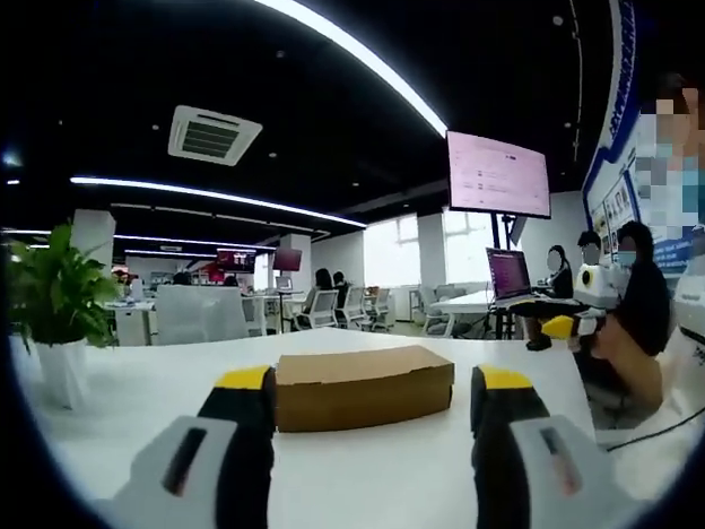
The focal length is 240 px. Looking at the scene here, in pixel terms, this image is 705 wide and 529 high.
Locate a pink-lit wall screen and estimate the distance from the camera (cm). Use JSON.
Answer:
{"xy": [498, 175], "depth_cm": 86.0}

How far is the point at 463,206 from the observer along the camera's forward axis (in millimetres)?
874

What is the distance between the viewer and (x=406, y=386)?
0.328 meters

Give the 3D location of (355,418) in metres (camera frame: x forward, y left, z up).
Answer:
(0.313, -0.001, -0.239)

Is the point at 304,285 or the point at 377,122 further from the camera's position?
the point at 304,285

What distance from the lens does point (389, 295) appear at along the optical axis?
5205 millimetres

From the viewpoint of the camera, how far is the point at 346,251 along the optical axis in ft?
19.986

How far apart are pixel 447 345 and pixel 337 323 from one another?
286.6 centimetres

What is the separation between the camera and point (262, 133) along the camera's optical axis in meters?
2.349

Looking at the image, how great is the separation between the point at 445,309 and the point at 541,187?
1512mm

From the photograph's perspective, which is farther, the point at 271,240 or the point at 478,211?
the point at 271,240

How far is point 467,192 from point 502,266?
351 millimetres

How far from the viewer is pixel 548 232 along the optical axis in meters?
3.371

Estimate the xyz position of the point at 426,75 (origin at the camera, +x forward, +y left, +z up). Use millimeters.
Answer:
(1561, -631, 1710)

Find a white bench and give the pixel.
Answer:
[363, 478]

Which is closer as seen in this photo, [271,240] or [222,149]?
[222,149]

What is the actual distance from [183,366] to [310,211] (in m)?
4.514

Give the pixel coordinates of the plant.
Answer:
(52, 309)

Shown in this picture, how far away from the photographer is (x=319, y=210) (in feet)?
16.747

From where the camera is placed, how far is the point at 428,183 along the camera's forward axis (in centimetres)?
416.5
